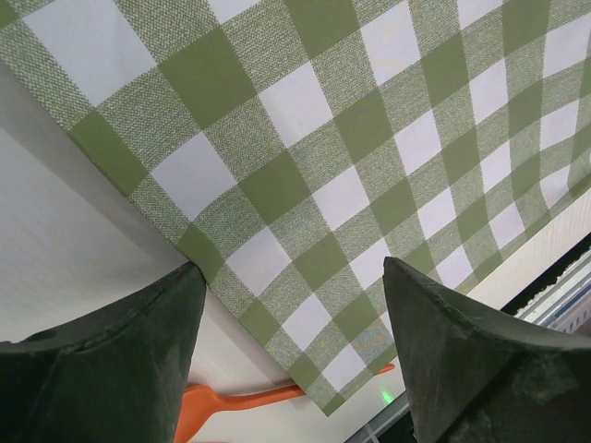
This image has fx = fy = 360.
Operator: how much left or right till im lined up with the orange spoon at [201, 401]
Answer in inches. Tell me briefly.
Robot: From here, 1.8 inches to the left.
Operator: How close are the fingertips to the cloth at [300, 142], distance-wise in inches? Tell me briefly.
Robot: It's 2.0 inches.
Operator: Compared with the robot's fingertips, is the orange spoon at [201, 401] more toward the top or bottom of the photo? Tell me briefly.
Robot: The orange spoon at [201, 401] is nearer the bottom of the photo than the robot's fingertips.
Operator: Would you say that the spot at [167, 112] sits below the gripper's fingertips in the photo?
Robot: No.
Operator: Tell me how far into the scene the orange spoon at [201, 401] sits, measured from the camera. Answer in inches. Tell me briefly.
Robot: Roughly 6.8 inches.
